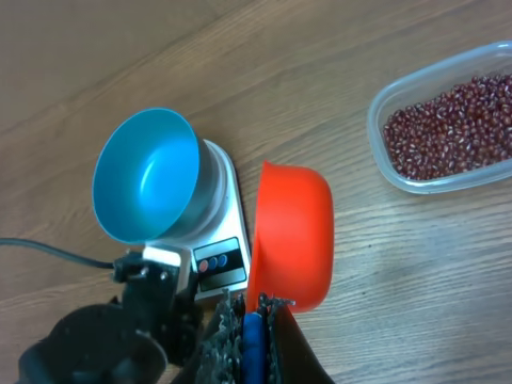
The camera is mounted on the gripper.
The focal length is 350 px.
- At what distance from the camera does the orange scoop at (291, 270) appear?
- The distance between the lens and the orange scoop at (291, 270) is 11.4 cm.
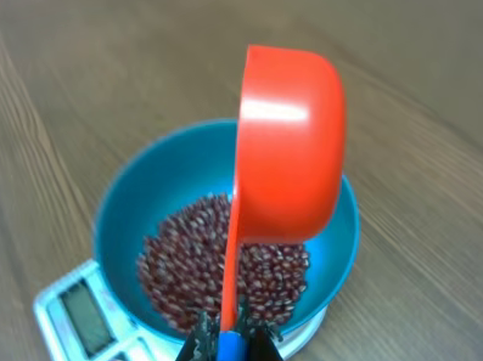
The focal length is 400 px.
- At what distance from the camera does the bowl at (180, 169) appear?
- The distance between the lens and the bowl at (180, 169) is 31.1 cm.
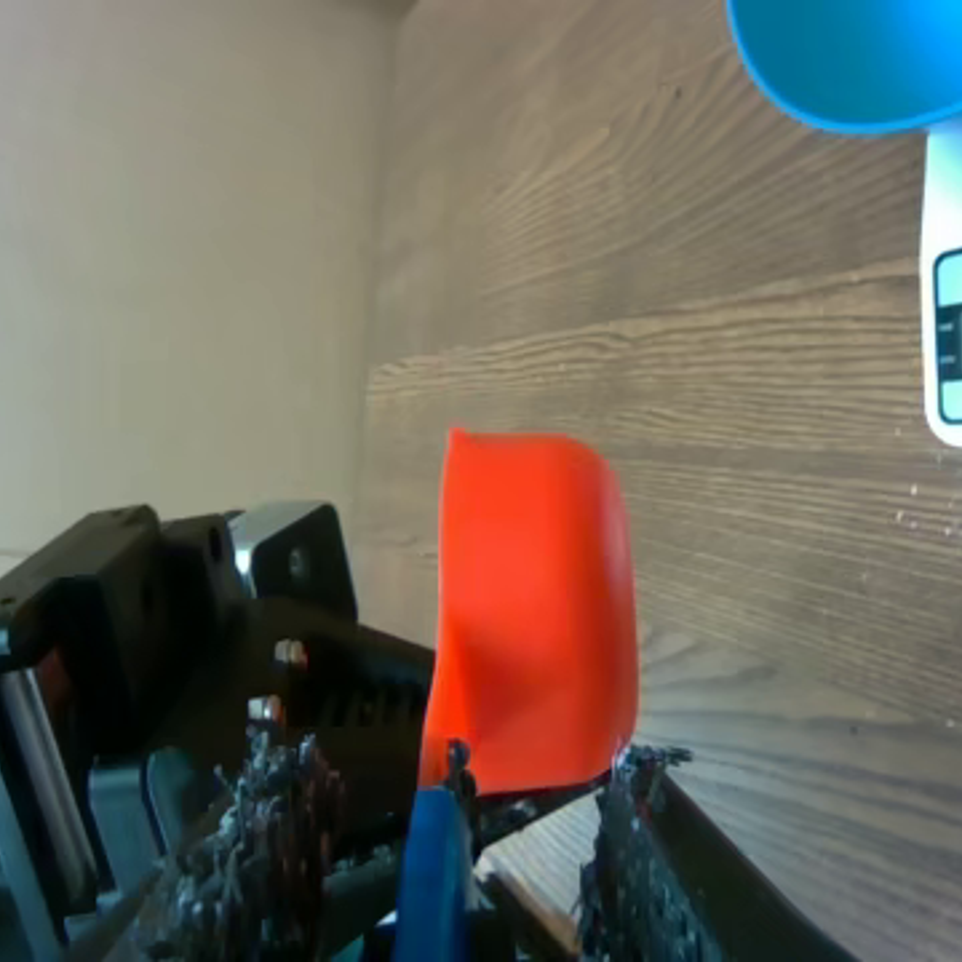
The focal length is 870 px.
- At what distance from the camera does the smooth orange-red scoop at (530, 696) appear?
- The distance between the lens and the smooth orange-red scoop at (530, 696) is 13.0 cm.
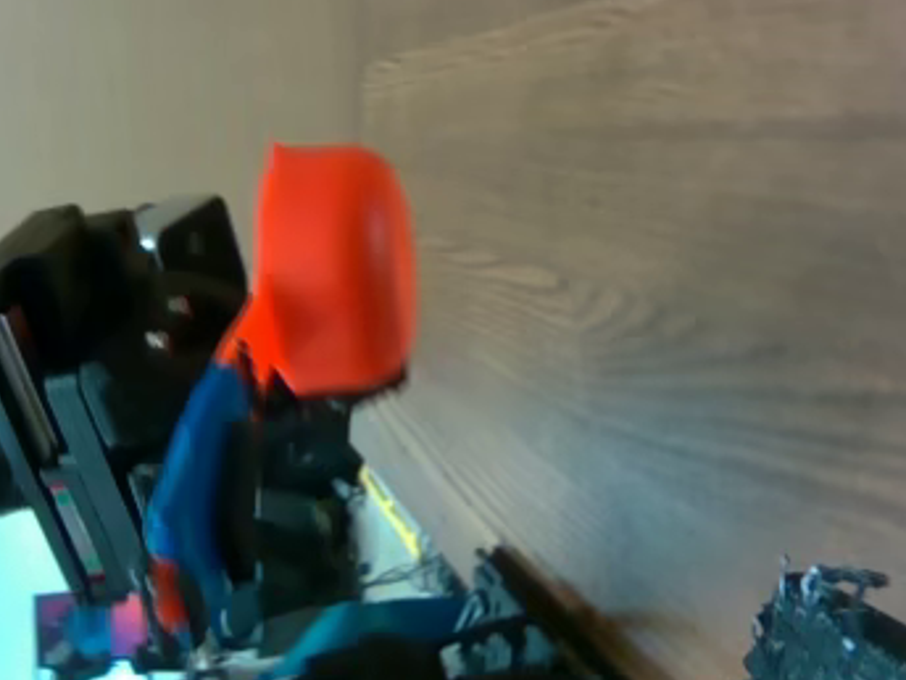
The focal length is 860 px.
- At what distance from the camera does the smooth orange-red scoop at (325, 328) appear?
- The distance between the lens and the smooth orange-red scoop at (325, 328) is 19.6 cm.
